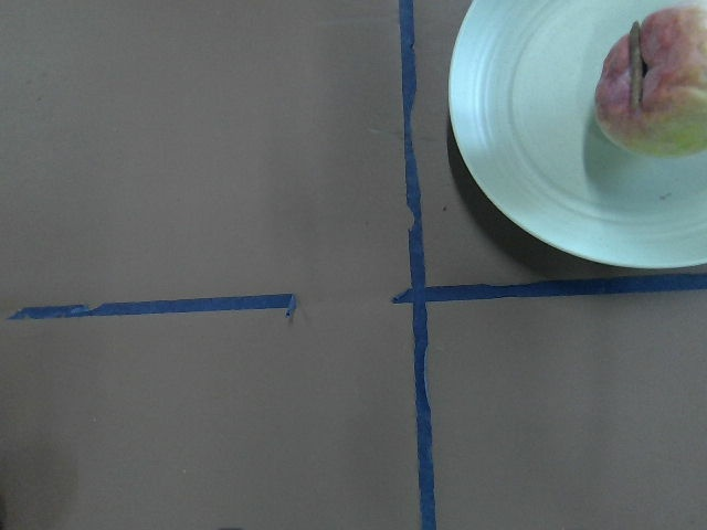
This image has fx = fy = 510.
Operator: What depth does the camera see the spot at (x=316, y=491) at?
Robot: 360 millimeters
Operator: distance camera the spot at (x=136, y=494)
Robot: 398 millimeters
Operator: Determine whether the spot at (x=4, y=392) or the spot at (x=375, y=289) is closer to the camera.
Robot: The spot at (x=375, y=289)
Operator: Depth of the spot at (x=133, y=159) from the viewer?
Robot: 421 millimeters
